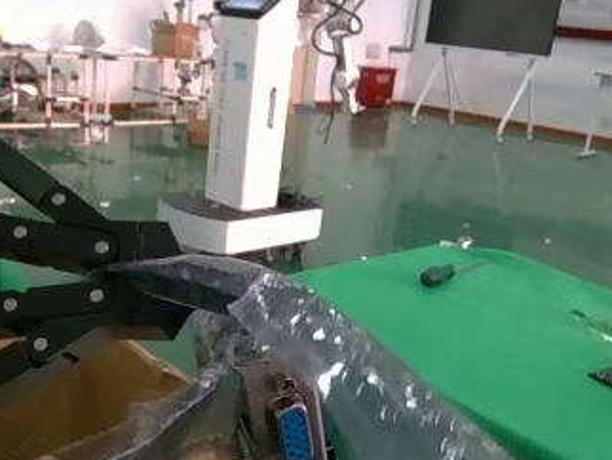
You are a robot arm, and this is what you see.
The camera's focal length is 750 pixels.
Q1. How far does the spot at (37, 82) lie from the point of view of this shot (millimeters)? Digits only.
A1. 5467

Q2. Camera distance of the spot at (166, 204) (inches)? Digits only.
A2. 128.4

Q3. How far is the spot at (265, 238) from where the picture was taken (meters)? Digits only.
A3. 3.270

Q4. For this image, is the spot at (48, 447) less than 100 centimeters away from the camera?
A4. Yes.

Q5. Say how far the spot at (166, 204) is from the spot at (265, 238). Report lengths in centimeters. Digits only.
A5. 45.9

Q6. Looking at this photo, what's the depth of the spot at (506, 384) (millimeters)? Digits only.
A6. 930

